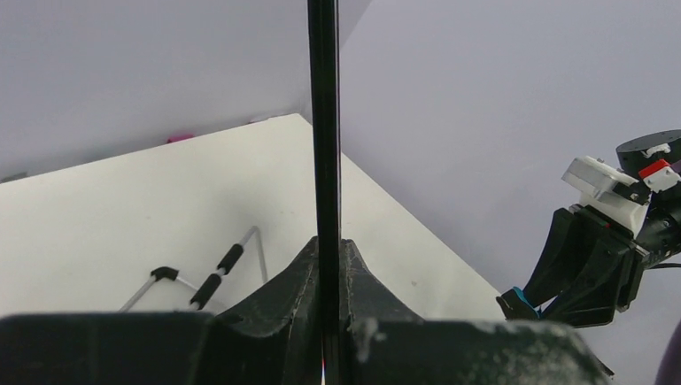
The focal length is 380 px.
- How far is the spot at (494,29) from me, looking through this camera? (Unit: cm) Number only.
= 63.8
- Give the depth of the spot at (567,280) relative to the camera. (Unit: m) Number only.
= 0.385
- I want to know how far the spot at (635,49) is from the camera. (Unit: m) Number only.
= 0.567
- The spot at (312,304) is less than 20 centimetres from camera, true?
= Yes
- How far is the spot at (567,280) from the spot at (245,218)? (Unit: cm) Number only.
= 37.6
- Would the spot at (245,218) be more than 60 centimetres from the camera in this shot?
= No
